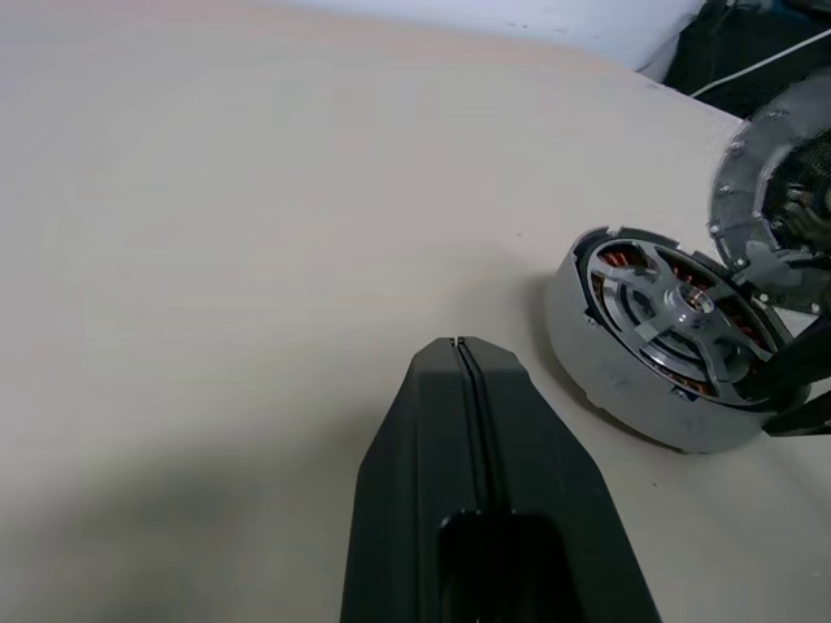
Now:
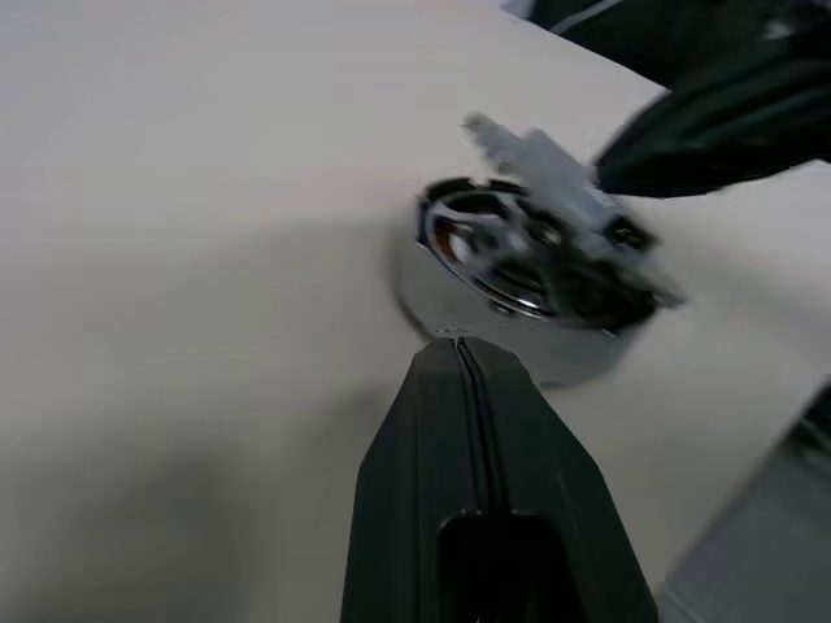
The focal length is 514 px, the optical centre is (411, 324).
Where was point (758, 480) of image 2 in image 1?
out of view
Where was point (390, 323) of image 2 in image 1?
hidden
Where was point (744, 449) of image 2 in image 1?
out of view
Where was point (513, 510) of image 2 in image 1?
on the gripper
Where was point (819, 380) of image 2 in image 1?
out of view
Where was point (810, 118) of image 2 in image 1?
out of view
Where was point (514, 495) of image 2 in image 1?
on the gripper
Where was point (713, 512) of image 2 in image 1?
out of view
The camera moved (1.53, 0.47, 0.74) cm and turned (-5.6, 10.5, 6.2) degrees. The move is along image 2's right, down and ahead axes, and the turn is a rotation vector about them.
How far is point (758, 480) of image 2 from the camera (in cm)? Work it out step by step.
In image 1: out of view, so can't triangulate
Depth ≈ 17.7 cm
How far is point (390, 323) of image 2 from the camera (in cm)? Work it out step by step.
In image 1: hidden, so can't triangulate
Depth ≈ 16.4 cm
